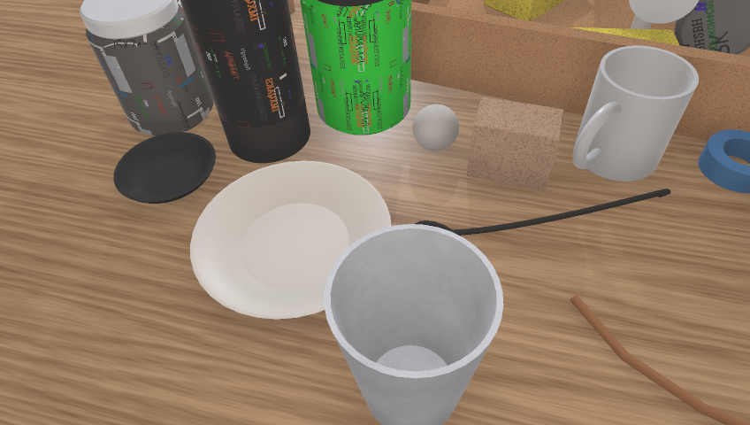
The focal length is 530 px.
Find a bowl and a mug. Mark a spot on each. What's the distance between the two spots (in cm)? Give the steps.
Bowl: pixel (164, 167), depth ≈ 46.2 cm
Mug: pixel (632, 113), depth ≈ 38.6 cm
Offset in the image plane ≈ 37.2 cm
Depth offset = 46.2 - 38.6 = 7.6 cm
Total distance = sqrt(offset in the image plane^2 + depth offset^2) = sqrt(37.2^2 + 7.6^2) = 38.0 cm
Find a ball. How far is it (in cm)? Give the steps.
Position in the image: (435, 127)
Opposite edges: (436, 104), (436, 150)
Size in the image = 150 - 104 = 46 px
True size ≈ 3.8 cm
Depth = focal length * true size / size in the image = 530 * 3.8 / 46 = 43.8 cm
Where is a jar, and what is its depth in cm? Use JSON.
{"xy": [149, 62], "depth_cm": 43.4}
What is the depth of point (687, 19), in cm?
50.6
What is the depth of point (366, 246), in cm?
27.1
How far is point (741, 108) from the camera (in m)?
0.429
